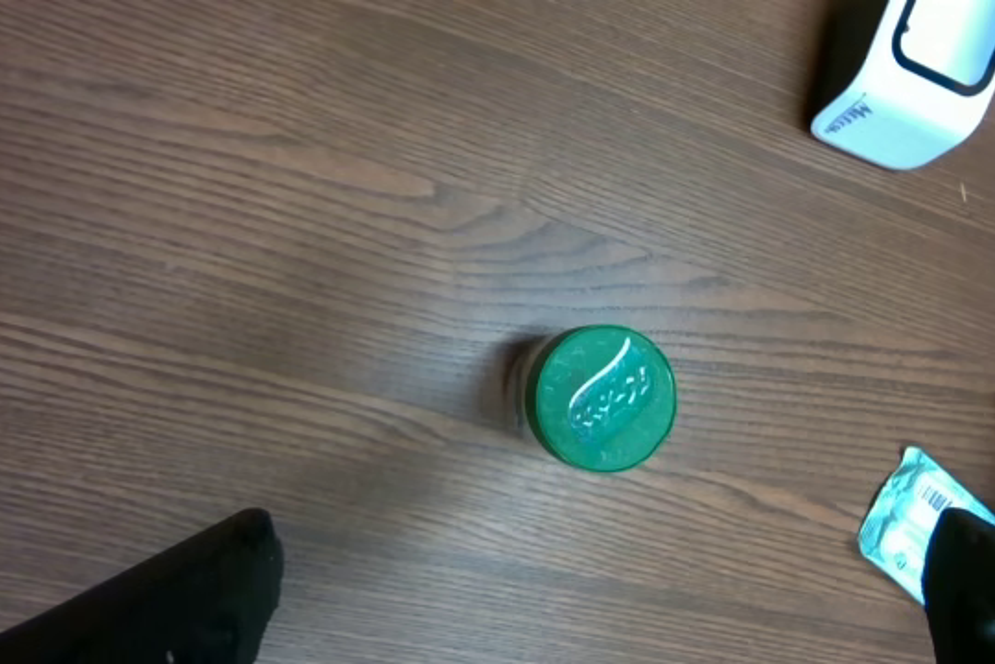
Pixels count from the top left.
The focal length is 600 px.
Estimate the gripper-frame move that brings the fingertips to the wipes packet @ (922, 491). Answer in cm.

Right 23 cm, down 20 cm, forward 24 cm

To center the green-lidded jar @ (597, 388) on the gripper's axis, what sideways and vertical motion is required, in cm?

Right 1 cm, down 6 cm

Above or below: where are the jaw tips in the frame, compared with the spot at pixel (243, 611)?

Above

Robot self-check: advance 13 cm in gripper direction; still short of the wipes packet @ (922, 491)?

Yep

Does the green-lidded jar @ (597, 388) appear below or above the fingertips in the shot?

Above

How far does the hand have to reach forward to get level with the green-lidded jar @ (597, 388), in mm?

152 mm

